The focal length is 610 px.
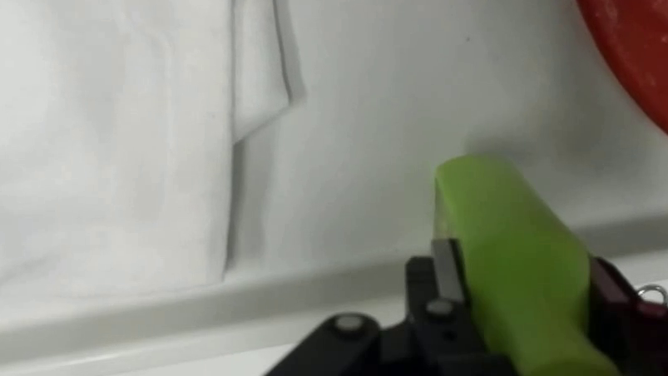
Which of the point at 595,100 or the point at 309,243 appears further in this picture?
the point at 309,243

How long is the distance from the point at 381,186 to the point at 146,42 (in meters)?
0.095

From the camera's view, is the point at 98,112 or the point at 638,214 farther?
the point at 638,214

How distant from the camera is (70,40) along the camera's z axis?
19.9 cm

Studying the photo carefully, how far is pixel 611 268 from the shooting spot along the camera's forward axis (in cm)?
14.3

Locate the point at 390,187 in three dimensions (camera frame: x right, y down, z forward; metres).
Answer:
(0.022, 0.000, 0.233)

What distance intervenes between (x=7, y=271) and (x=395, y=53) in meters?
0.162

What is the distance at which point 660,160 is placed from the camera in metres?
0.221

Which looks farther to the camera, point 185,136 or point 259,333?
point 259,333

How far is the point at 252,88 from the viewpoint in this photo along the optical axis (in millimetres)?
211

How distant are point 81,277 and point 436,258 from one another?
150mm

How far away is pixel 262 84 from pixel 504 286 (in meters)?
0.119

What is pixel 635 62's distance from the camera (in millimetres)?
185

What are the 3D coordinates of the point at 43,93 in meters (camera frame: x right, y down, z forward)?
(-0.091, -0.030, 0.204)

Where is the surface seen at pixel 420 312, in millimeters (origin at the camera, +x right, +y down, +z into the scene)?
(18, 26, 126)

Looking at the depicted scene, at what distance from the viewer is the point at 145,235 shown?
229mm

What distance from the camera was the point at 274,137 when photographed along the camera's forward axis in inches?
8.99

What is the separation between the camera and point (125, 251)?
0.233 meters

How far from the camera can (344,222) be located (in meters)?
0.240

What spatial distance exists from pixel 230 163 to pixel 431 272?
93mm

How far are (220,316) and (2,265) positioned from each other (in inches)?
3.10
